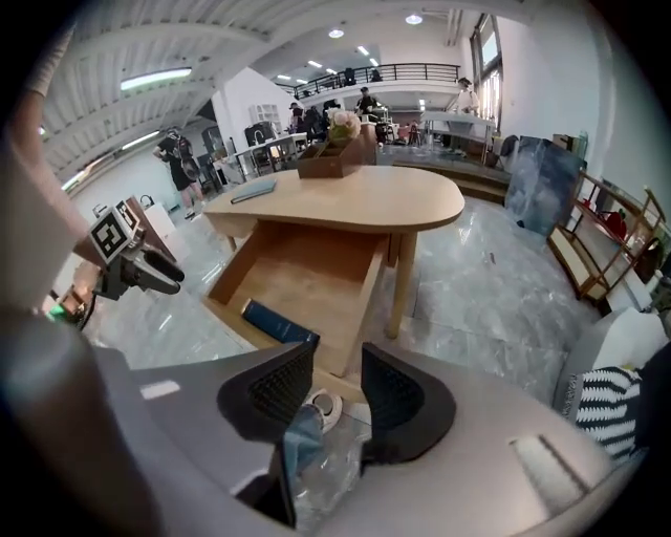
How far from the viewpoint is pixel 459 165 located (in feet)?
5.426

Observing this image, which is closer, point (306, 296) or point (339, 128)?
point (306, 296)

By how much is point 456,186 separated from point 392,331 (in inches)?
19.17

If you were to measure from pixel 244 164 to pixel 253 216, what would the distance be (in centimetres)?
398.6

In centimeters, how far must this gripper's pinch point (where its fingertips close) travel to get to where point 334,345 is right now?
16.1

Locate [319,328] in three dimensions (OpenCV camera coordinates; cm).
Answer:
(-3.3, 11.2, 26.9)

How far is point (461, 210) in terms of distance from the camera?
9.59 inches

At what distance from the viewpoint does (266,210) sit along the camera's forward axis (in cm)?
34.2

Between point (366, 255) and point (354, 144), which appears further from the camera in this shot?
point (354, 144)

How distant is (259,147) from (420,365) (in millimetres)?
3817

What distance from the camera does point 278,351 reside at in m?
0.080

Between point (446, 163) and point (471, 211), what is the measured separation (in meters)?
1.234

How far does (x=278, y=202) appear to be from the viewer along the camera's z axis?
0.367 m

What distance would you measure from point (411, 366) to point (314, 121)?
378.4 cm

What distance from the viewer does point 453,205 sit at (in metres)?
0.259

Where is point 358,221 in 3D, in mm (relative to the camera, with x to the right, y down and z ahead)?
(32, -70, 241)

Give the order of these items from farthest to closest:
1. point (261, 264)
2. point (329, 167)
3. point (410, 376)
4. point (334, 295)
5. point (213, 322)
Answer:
point (213, 322) > point (329, 167) > point (261, 264) > point (334, 295) > point (410, 376)

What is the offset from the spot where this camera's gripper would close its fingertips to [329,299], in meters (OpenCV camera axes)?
(-0.008, 0.011, 0.191)

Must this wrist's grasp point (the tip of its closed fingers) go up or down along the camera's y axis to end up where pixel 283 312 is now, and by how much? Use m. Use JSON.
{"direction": "down", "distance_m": 0.040}

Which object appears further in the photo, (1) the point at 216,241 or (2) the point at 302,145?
(2) the point at 302,145

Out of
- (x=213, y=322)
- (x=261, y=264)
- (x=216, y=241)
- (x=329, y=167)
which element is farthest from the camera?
(x=216, y=241)

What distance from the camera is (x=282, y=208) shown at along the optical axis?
13.16 inches

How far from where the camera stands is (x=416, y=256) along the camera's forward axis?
0.796 metres

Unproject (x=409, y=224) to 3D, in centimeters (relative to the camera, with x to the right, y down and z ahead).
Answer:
(10.8, -6.2, 22.1)

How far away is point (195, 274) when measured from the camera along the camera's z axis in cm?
95.5

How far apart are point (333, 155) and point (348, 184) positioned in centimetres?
16.8

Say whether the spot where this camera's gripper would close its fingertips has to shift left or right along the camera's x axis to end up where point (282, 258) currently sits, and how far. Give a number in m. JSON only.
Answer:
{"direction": "left", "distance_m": 0.132}
